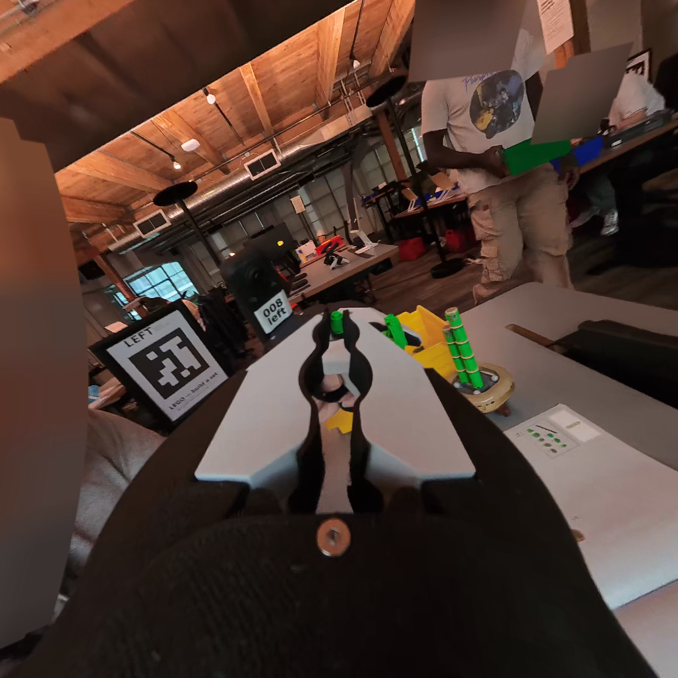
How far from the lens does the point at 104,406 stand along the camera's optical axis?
2131mm

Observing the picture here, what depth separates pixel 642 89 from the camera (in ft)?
6.014

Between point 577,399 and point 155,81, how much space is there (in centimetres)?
326.7

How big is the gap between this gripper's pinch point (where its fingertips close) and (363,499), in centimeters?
35.2

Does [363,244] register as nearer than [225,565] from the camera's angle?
No

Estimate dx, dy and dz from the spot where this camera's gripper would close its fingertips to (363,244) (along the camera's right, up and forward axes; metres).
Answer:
(0.212, 0.813, 2.327)

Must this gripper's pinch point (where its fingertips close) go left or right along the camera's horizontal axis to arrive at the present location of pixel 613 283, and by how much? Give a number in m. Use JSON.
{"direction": "right", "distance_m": 1.715}

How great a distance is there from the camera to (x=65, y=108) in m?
2.204

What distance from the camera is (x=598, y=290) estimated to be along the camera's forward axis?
1794 mm

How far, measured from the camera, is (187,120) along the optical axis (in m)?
4.574

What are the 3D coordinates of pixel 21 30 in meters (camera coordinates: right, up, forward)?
(-2.196, 2.128, 1.964)

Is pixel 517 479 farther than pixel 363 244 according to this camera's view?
No

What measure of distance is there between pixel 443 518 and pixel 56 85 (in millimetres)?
3566

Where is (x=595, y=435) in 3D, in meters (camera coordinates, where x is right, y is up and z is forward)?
(0.314, -0.119, 0.348)

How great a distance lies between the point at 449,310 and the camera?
15.62 inches

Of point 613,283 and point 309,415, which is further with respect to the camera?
point 613,283

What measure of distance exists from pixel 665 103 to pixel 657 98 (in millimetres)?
143

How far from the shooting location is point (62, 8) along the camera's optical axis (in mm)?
1949

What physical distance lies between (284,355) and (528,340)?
1.974 feet

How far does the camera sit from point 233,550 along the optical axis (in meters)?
0.049

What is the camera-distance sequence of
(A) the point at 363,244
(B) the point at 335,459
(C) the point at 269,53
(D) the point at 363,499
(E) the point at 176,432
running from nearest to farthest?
(E) the point at 176,432 < (D) the point at 363,499 < (B) the point at 335,459 < (A) the point at 363,244 < (C) the point at 269,53

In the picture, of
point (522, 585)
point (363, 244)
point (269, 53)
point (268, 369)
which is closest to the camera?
point (522, 585)

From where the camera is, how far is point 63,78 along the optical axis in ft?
6.983

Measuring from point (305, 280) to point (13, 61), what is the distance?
101.28 inches

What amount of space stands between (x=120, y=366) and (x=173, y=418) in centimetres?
20.1

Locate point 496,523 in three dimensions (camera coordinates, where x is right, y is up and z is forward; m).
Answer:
(0.031, -0.036, 0.056)

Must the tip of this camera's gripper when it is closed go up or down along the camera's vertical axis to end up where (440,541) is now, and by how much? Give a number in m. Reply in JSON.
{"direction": "down", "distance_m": 0.048}
